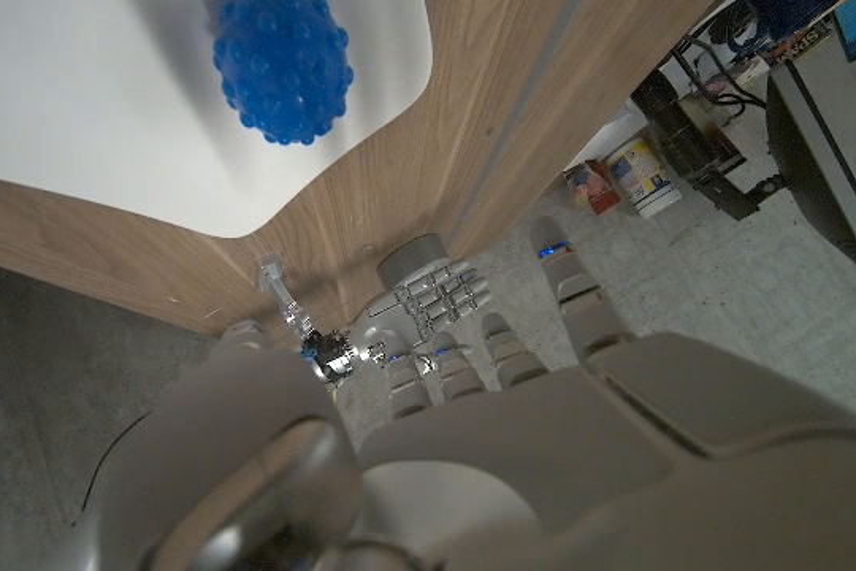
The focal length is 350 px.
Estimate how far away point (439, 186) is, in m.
0.482
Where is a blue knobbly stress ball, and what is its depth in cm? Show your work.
Position in the image: (282, 65)
Edges: (221, 72), (352, 72)
Size in the image = 352 - 221 = 131 px
Real size ≈ 5.7 cm
Distance = focal length * real size / size in the image = 350 * 5.7 / 131 = 15.2 cm
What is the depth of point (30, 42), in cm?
13.0
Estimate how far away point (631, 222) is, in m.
1.113
